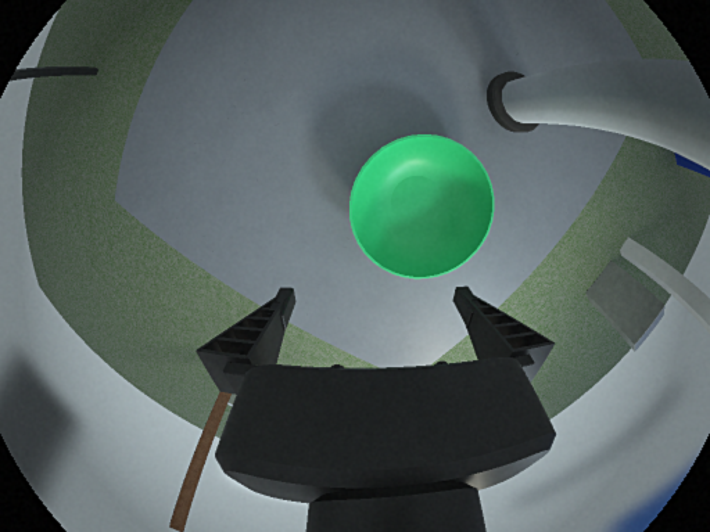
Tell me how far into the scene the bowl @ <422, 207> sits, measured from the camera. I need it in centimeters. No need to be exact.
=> About 32 cm from the camera.
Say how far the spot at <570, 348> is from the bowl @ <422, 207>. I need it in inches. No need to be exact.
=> Roughly 103 in in a straight line.
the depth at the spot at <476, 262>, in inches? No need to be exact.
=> It's about 14 in away.
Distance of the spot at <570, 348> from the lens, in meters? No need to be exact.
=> Estimated at 1.66 m.
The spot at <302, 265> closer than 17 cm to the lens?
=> no
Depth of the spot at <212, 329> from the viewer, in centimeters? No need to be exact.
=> 160 cm from the camera.
